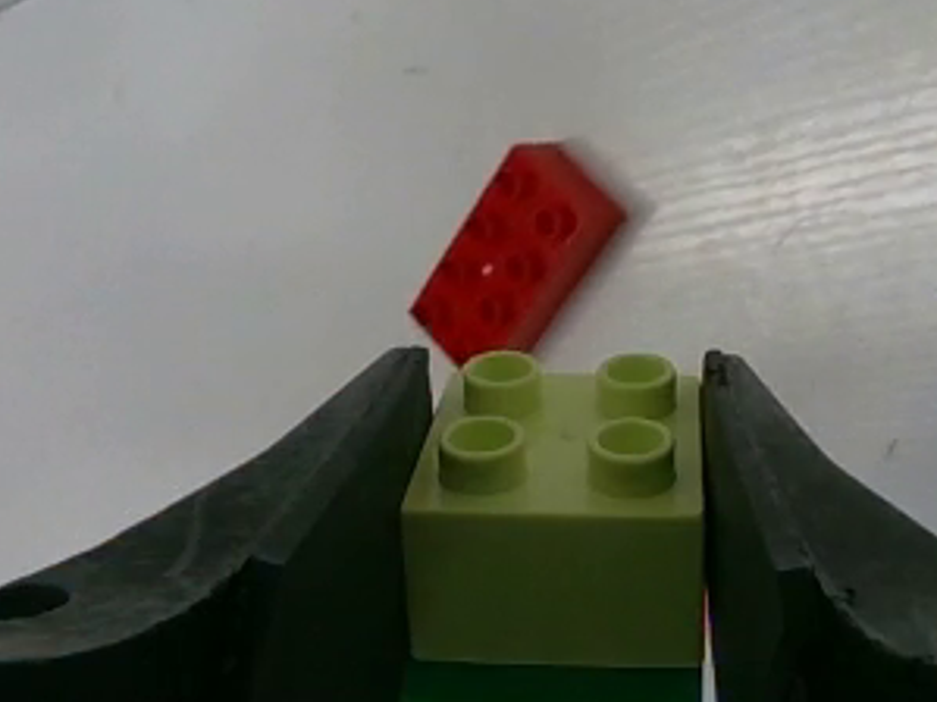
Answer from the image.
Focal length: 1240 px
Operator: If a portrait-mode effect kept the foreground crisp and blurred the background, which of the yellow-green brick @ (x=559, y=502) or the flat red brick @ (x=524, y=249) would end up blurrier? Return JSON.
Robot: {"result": "the flat red brick"}
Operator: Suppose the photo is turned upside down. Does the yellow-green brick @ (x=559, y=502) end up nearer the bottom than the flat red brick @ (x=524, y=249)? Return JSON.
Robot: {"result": "no"}
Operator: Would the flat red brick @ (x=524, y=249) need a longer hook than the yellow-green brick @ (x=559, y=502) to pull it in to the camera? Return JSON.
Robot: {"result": "yes"}
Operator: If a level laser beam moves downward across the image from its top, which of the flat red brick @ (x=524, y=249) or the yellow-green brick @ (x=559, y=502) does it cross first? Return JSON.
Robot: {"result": "the flat red brick"}
